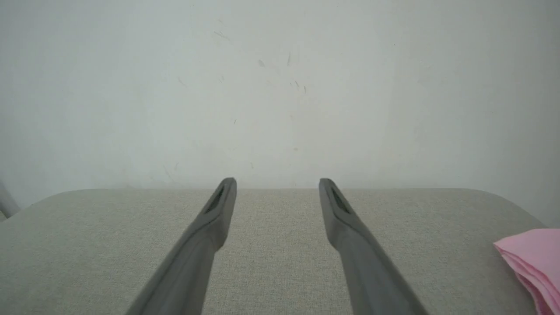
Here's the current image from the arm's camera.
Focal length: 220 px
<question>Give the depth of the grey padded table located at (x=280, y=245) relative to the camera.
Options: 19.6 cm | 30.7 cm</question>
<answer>30.7 cm</answer>
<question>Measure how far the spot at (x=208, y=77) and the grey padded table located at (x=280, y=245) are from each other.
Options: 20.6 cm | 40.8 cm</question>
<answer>40.8 cm</answer>
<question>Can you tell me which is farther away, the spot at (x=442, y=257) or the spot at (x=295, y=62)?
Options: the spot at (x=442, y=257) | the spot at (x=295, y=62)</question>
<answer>the spot at (x=295, y=62)</answer>
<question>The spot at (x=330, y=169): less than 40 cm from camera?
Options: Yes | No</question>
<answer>No</answer>
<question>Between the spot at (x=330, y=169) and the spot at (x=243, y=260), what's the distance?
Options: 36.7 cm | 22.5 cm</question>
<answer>36.7 cm</answer>
